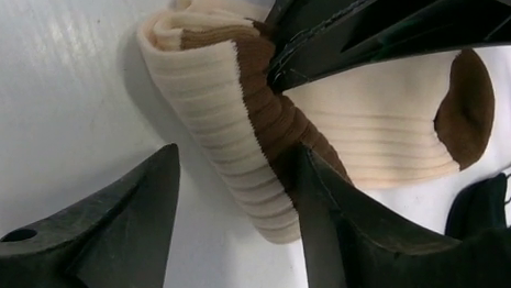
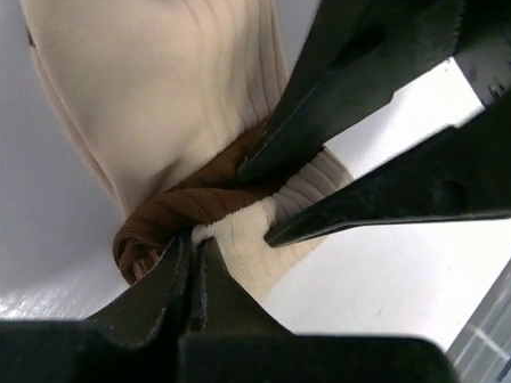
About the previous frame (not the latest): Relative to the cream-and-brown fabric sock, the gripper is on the left.
